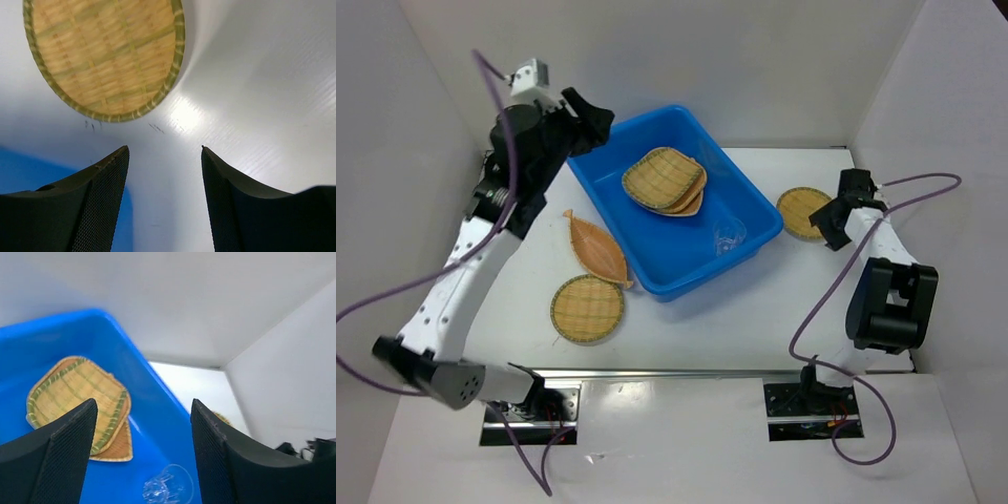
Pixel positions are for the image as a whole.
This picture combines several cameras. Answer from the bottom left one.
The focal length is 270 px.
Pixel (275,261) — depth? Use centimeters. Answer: 62.7 centimetres
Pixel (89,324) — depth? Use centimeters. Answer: 59.4 centimetres
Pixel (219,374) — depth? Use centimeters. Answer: 98.9 centimetres
